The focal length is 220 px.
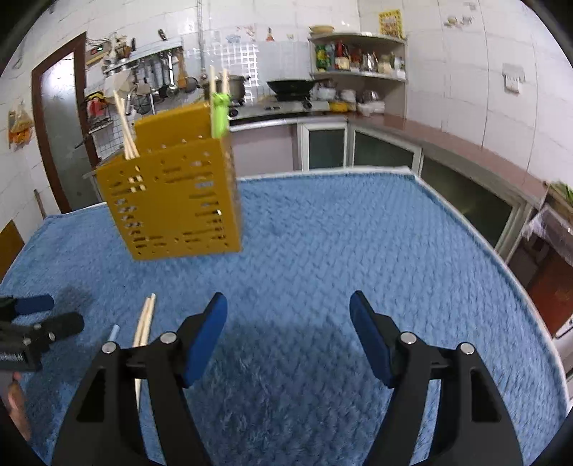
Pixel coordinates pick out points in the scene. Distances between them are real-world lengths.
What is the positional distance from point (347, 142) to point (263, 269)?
3.980 ft

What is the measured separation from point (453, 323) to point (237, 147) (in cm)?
115.3

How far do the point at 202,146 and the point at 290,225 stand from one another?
0.498 ft

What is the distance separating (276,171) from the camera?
1259 millimetres

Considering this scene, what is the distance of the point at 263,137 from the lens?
110.0 centimetres

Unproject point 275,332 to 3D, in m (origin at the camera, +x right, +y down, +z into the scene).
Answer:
(-0.009, 0.079, 0.168)

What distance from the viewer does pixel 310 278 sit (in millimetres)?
214

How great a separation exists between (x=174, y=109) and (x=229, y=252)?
0.624 ft

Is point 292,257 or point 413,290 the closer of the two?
point 413,290

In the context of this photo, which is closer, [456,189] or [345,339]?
[345,339]

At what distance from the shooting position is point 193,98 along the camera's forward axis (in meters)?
1.218

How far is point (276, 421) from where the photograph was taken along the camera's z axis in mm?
109

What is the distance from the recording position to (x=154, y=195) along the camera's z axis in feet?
0.636

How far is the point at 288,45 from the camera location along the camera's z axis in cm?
121.1

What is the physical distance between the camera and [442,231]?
262 millimetres

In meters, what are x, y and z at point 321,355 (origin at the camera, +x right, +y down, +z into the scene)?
(0.026, 0.091, 0.150)

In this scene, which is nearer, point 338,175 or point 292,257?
point 292,257
